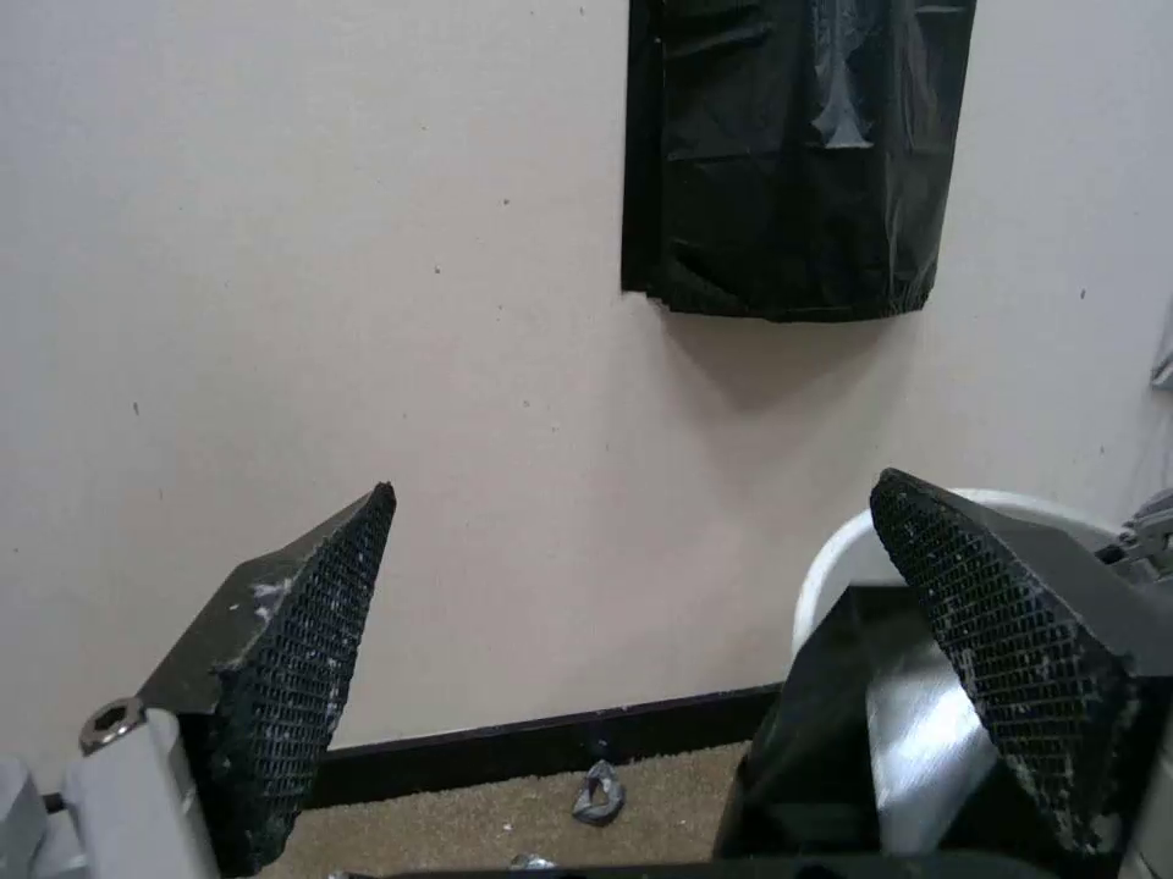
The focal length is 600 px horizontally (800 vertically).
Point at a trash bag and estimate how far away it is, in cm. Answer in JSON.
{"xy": [792, 123], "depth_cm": 43.7}
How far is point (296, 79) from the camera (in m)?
0.46
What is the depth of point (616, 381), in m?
0.56
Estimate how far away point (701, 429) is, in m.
0.58
